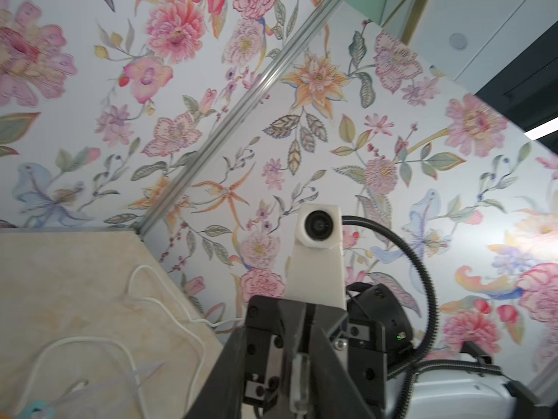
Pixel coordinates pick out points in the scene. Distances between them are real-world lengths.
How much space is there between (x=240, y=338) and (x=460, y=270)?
2.509 ft

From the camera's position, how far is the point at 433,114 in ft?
2.29

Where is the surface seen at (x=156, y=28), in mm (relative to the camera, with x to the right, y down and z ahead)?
(-226, -312, 444)

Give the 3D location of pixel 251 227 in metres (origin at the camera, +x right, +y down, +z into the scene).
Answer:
(-0.087, 0.051, 0.779)

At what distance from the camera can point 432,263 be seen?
0.68m

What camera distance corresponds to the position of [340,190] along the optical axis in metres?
0.73

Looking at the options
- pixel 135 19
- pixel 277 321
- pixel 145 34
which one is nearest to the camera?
pixel 277 321

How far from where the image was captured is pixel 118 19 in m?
0.39

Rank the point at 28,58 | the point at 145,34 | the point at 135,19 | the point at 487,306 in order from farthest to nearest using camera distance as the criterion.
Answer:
the point at 487,306, the point at 145,34, the point at 135,19, the point at 28,58

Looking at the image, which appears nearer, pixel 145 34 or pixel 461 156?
pixel 145 34

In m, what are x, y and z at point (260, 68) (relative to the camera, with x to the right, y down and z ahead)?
(-0.056, -0.408, 0.751)

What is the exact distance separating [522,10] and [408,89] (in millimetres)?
1529

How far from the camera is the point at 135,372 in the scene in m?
0.45

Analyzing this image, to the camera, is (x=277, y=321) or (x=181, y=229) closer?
(x=277, y=321)

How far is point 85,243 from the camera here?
57.9 cm

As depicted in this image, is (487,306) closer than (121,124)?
No

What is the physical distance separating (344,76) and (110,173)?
2.293 feet

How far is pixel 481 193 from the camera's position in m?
0.66

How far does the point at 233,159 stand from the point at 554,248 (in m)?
0.89

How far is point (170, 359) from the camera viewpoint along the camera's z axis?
1.722ft

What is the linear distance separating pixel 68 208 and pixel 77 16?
15.24 inches

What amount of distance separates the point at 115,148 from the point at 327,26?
0.70m

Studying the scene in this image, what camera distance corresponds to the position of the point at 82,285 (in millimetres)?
493
